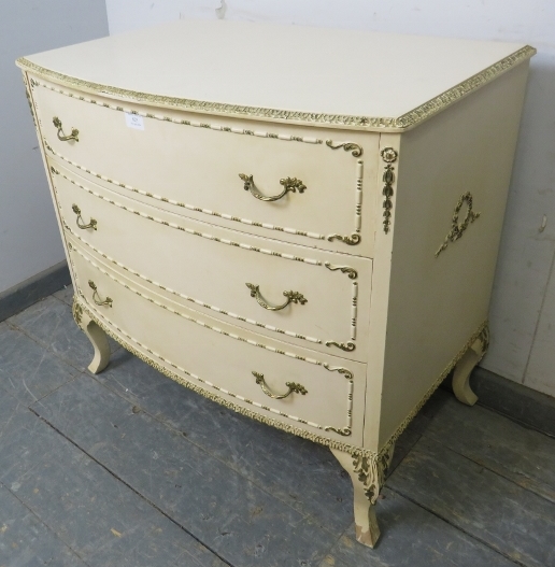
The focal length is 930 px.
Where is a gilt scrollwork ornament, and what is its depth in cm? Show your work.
Location: (388, 185)
Opposite edges: (386, 234), (389, 147)
Apparent span = √((389 − 386)² + (234 − 147)²) = 87 px
Actual span ≈ 12.4 cm
Distance = focal length × actual span / apparent span = 930 × 12.4 / 87 = 132.6 cm
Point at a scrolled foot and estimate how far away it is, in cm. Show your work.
Location: (366, 490)
Opposite edges: (365, 456), (367, 546)
Apparent span = √((367 − 365)² + (546 − 456)²) = 90 px
Actual span ≈ 16.0 cm
Distance = focal length × actual span / apparent span = 930 × 16.0 / 90 = 165.3 cm
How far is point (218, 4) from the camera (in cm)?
207.8
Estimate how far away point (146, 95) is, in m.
1.489
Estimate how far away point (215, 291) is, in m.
1.615
